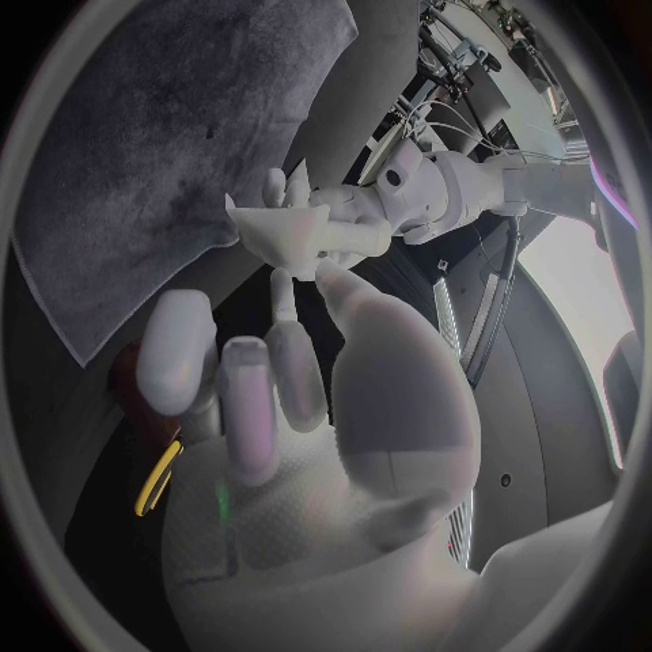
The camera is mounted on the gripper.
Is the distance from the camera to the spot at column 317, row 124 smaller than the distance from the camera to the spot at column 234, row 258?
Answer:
yes
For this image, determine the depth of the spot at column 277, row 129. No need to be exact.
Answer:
About 17 cm from the camera.
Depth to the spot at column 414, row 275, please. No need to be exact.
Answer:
I'd say 222 cm.
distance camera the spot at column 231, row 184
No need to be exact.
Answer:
Around 18 cm.
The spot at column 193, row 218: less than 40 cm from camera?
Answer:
yes
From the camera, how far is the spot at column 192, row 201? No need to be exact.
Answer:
Roughly 14 cm.
